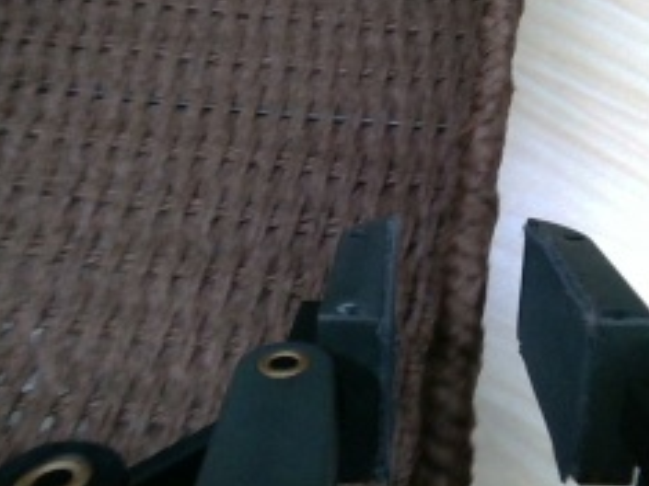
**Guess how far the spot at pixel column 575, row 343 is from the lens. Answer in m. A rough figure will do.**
0.08 meters.

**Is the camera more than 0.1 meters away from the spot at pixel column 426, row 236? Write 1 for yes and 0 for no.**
1

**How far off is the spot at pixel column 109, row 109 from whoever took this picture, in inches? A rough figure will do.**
10 inches.

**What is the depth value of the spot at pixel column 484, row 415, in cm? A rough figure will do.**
21 centimeters.

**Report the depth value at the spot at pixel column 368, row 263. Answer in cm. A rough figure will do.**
9 centimeters.

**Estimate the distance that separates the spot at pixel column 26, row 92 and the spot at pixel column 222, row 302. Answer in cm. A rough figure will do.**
13 centimeters.

